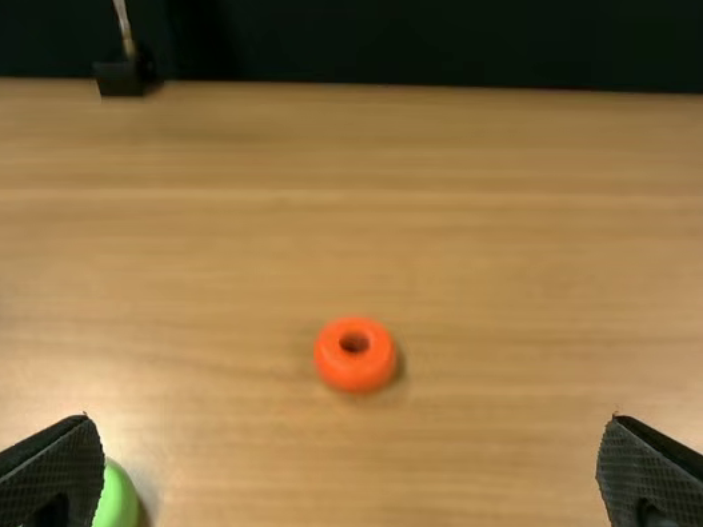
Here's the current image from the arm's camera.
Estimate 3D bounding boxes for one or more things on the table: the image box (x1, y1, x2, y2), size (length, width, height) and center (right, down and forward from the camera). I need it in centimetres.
1. orange ring: [313, 318, 396, 392]; [4.0, 3.8, 2.1]; [0.2, 5.2, 27.8] cm

